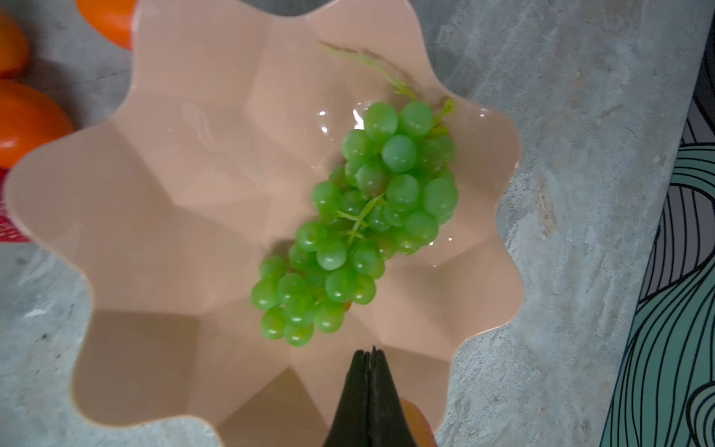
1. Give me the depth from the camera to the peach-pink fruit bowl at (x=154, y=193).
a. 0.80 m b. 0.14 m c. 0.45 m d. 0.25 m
b
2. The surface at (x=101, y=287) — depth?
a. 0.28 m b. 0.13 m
b
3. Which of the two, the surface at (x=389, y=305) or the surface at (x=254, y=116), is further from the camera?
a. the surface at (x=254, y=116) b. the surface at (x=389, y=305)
b
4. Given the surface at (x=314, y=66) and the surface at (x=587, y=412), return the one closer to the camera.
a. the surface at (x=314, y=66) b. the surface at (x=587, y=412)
a
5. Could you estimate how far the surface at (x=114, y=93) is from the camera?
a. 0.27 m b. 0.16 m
b
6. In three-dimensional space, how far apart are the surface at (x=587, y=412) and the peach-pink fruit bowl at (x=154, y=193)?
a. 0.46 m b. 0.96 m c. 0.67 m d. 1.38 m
a
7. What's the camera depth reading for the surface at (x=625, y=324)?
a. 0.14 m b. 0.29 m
b
